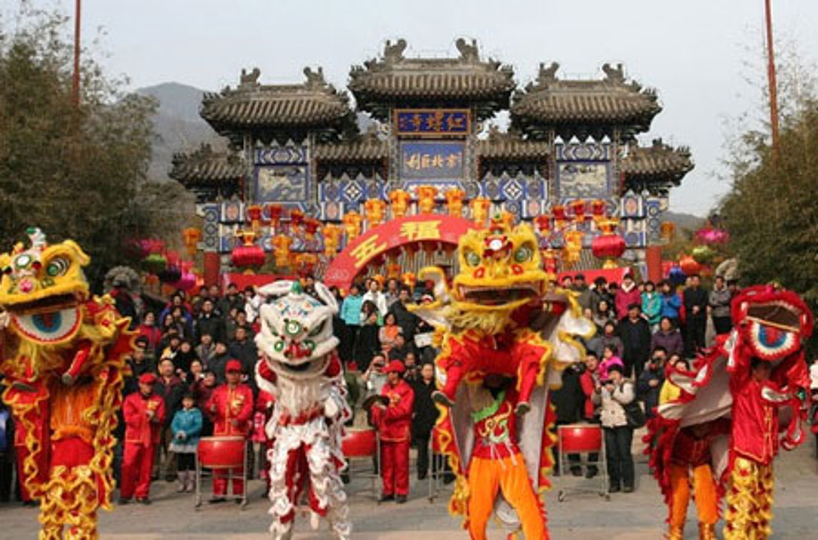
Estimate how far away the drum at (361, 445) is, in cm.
940.6
